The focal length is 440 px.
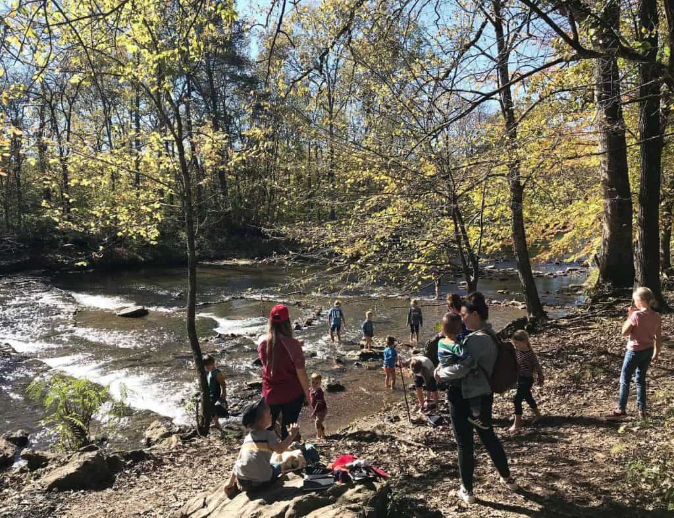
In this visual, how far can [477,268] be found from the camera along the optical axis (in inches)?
300

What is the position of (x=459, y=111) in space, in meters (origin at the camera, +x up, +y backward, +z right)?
(1.91, -5.71, 1.59)

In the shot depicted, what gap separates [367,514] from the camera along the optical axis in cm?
294

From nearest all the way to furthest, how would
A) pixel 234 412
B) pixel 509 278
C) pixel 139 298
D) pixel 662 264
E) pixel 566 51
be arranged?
pixel 566 51
pixel 234 412
pixel 662 264
pixel 139 298
pixel 509 278

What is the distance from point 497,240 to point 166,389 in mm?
8521

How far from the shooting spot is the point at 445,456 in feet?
17.2

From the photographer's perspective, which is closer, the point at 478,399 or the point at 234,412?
the point at 478,399

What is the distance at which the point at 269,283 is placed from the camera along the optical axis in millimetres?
23750

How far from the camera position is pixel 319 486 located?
3467 mm

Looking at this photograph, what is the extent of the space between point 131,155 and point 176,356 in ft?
23.3

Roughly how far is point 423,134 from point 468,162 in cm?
80

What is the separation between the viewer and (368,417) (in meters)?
8.24

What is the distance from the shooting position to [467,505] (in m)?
3.74

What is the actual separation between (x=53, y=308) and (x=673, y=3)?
68.8 ft

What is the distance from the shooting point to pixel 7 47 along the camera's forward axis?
3182mm

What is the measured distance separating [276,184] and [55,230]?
26075mm

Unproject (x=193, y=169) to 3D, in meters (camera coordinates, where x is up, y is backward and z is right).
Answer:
(2.51, -12.36, -4.02)

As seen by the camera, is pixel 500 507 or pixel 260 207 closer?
pixel 500 507

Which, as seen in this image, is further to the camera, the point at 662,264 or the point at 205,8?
the point at 662,264

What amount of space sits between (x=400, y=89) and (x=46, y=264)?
27.7m

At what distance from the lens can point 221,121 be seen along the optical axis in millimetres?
32875

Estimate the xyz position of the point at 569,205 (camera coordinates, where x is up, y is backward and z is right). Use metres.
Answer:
(1.23, -10.21, 5.40)

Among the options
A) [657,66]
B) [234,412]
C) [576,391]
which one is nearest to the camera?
[657,66]
